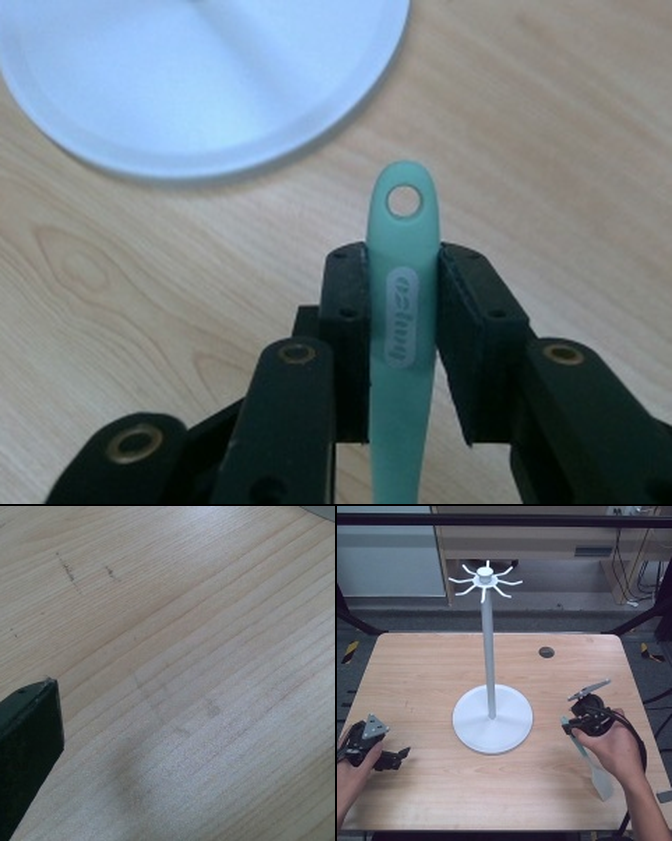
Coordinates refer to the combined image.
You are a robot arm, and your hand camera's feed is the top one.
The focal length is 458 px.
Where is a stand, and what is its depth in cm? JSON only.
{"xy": [196, 72], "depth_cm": 21.7}
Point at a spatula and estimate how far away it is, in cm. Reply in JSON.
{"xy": [402, 305], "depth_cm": 9.8}
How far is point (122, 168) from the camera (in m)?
0.207
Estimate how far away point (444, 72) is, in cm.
22.2
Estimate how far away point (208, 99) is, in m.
0.214
